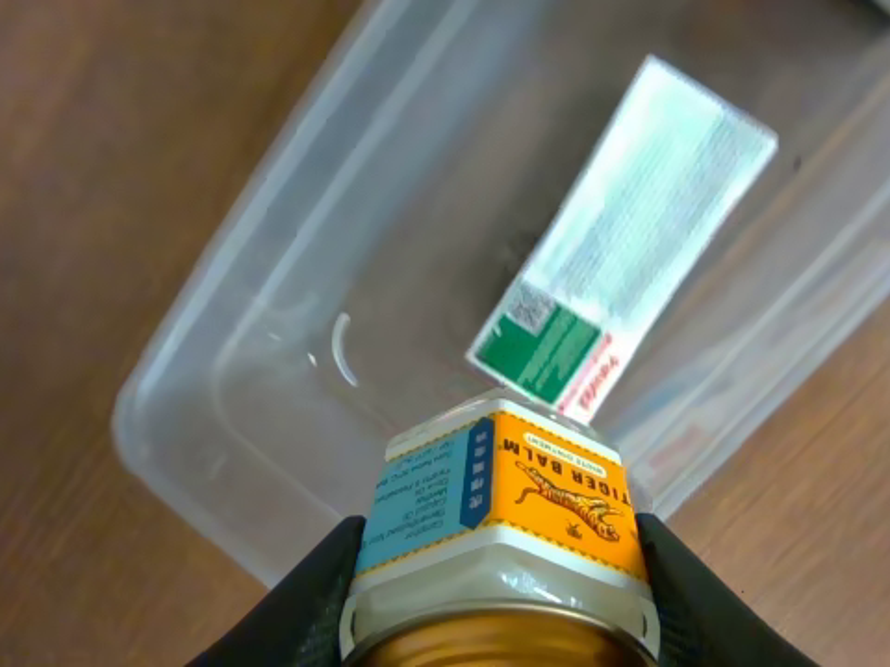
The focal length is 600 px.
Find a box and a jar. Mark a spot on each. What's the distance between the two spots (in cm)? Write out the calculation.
Box: pixel (625, 230), depth ≈ 20.4 cm
Jar: pixel (501, 501), depth ≈ 7.5 cm
Offset in the image plane ≈ 6.9 cm
Depth offset = 20.4 − 7.5 = 12.9 cm
Total distance = √(offset in the image plane² + depth offset²) = √(6.9² + 12.9²) = 14.6 cm
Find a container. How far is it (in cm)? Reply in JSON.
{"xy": [217, 417], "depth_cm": 18.9}
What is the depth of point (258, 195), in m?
0.152
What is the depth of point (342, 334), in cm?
25.9
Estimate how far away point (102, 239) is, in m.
0.266
